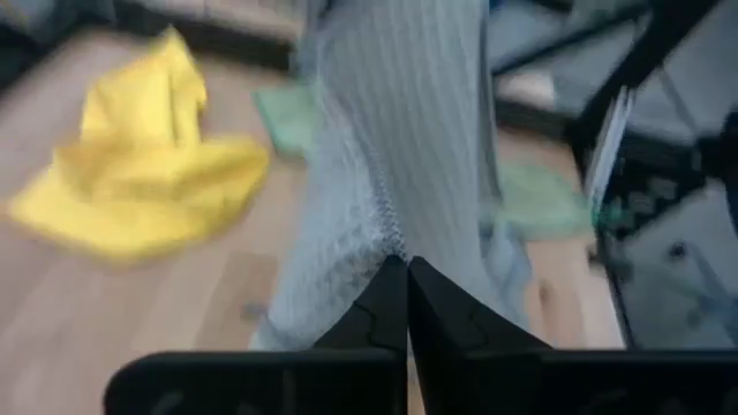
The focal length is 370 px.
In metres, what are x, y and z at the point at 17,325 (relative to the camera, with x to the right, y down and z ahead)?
(-0.281, 0.091, 0.293)

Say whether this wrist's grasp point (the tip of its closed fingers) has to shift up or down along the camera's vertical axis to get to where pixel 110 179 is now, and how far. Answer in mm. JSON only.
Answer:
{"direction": "up", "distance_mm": 50}

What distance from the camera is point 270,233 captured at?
0.386m

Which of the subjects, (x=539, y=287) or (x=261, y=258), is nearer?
(x=261, y=258)

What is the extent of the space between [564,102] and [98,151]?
2.073ft

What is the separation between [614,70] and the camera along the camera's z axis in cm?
47.1

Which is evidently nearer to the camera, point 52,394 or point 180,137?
point 52,394

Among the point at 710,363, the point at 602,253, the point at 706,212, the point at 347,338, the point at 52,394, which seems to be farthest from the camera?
the point at 706,212

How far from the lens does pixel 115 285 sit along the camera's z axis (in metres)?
0.325

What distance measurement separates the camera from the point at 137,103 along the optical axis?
42.5cm

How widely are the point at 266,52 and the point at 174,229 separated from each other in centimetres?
31.2

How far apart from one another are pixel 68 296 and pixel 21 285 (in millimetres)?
39

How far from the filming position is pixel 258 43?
1.806 feet

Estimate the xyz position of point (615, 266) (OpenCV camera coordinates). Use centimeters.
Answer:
(29.0, 6.7, 44.1)

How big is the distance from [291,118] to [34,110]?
0.929 feet

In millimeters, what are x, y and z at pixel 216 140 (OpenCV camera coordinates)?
(-186, -85, 444)

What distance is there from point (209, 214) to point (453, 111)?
28.8cm

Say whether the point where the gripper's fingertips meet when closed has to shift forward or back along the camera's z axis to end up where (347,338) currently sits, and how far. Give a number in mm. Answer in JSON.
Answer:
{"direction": "back", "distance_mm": 48}

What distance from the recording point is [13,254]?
0.323m

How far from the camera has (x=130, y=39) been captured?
51.5cm

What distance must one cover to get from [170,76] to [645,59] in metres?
0.580

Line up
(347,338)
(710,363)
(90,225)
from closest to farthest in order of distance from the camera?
(710,363)
(347,338)
(90,225)

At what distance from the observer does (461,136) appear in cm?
15.6

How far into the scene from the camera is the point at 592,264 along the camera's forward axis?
0.443 meters

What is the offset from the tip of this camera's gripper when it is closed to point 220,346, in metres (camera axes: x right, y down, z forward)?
(-0.138, 0.096, 0.205)

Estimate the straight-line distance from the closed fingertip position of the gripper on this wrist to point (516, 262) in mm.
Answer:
303

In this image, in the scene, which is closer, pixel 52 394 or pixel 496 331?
pixel 496 331
